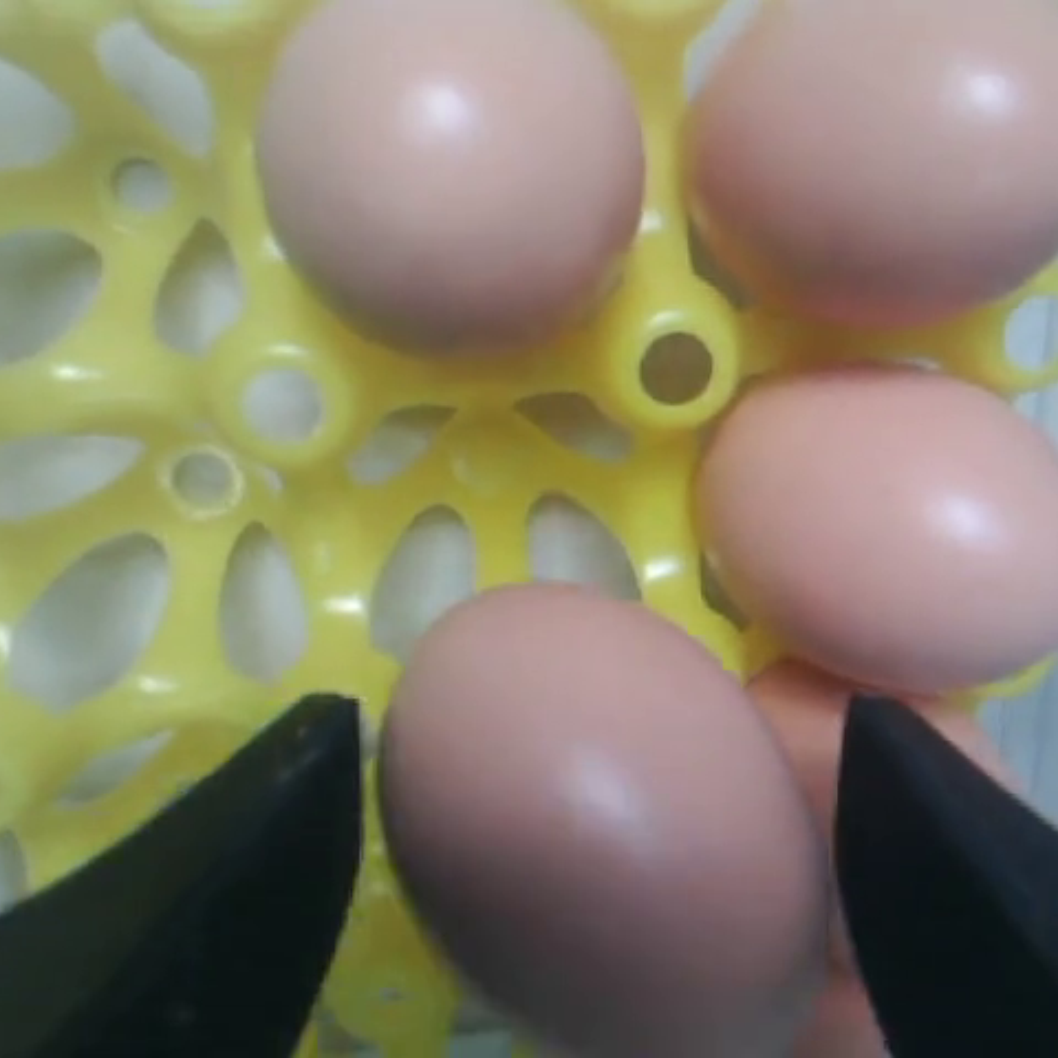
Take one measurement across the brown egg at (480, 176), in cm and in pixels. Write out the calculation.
Physical size ≈ 3.8 cm
Opposite edges: (261, 176), (642, 176)
Size in pixels = 642 − 261 = 381 px
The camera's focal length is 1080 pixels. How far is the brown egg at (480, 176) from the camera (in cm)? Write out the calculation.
Depth = focal length × physical size / size in pixels = 1080 × 3.8 / 381 = 10.8 cm
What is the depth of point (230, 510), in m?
0.169
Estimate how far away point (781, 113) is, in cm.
11.7
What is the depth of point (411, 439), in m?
0.167
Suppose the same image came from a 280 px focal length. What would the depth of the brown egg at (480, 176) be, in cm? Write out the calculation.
Depth = focal length × physical size / size in pixels = 280 × 3.8 / 381 = 2.8 cm
